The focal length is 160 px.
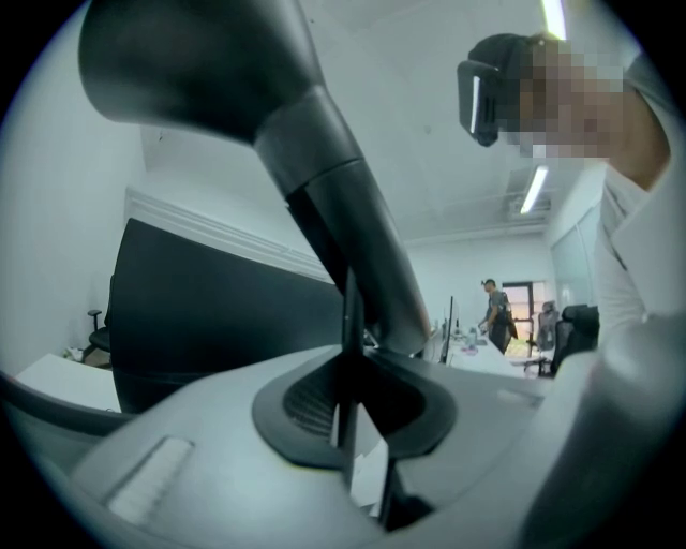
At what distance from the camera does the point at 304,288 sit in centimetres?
39.2

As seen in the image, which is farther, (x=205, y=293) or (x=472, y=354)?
(x=472, y=354)

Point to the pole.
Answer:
[351, 321]

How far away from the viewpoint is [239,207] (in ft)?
8.876

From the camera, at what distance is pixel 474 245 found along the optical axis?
339.1 centimetres

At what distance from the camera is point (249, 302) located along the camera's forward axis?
0.281 m

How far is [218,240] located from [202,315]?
3.233 meters

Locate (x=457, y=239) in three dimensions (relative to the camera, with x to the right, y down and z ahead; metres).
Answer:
(2.870, -0.808, 3.608)

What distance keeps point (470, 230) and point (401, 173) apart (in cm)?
265.8

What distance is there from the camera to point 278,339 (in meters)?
0.333

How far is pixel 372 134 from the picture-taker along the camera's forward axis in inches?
79.49

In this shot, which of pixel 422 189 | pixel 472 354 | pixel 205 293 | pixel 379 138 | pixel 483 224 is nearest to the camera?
pixel 205 293

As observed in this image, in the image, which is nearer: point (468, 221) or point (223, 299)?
point (223, 299)

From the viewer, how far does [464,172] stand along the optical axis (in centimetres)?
240.2

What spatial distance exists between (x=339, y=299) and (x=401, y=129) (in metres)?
2.737

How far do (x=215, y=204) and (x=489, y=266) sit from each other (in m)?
5.941

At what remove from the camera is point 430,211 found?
3682 millimetres

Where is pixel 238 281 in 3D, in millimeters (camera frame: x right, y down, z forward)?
(-194, 19, 263)
